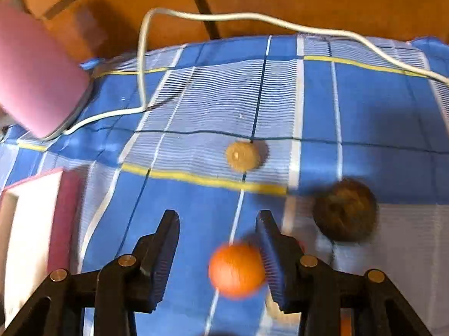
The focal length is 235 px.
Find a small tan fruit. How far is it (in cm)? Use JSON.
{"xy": [242, 156], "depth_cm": 18.0}
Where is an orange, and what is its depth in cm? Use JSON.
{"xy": [235, 270], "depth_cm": 12.1}
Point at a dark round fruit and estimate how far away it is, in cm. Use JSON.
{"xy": [344, 215], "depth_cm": 13.1}
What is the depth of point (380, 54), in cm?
20.5
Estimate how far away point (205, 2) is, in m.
0.283
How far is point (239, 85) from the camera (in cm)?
23.9
